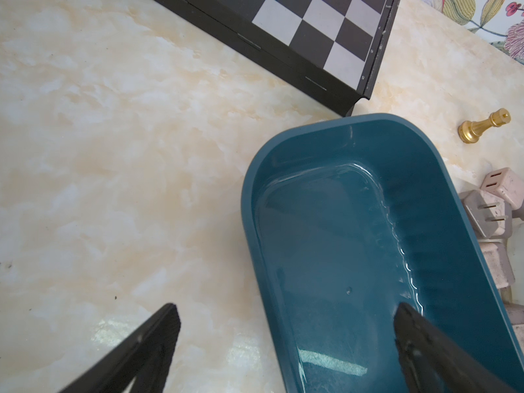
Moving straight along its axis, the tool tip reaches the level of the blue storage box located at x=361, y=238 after 0.107 m.
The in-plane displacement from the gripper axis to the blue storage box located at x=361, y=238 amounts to 0.070 m to the right and 0.044 m down.
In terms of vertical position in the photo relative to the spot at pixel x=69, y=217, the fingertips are further down.
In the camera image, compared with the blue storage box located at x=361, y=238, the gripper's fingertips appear lower.
